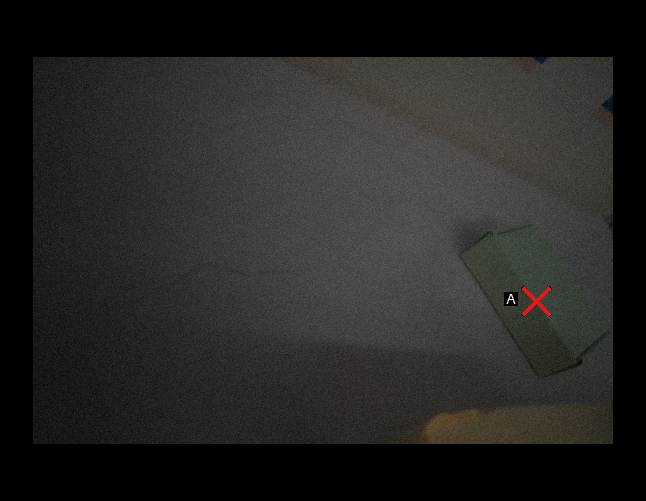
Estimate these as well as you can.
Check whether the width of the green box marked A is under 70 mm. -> No.
